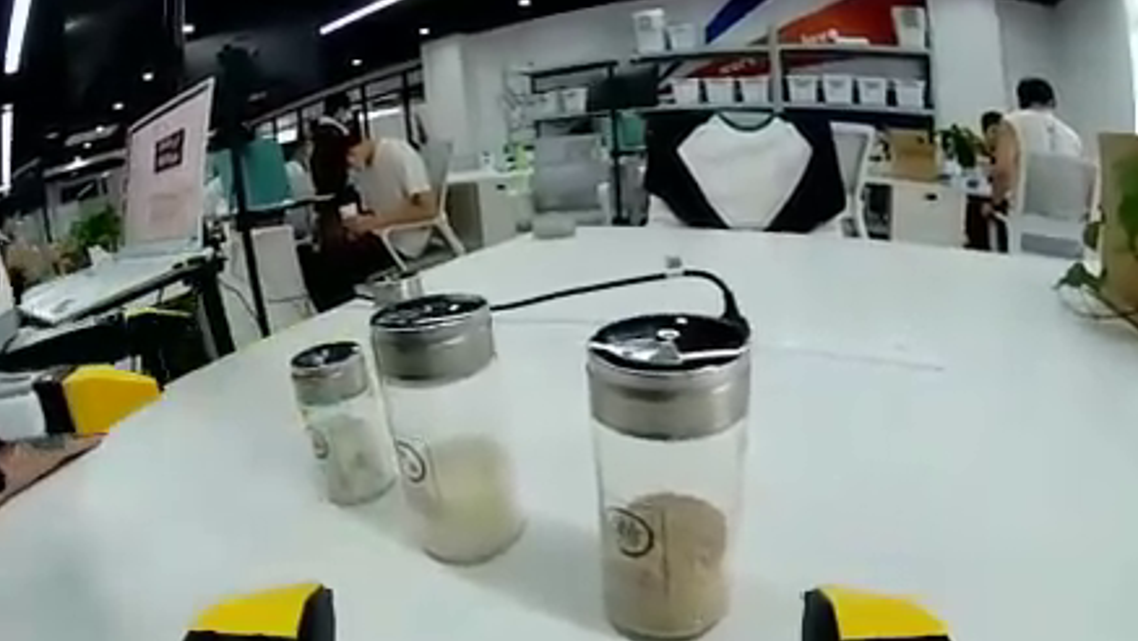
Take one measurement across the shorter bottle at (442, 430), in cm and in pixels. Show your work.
True size ≈ 4.9 cm
Edge pixels: (393, 439), (504, 420)
Apparent size = √((504 − 393)² + (439 − 420)²) = 113 px
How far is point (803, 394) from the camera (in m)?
0.380
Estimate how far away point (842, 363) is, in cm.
42.2
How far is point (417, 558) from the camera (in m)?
0.254
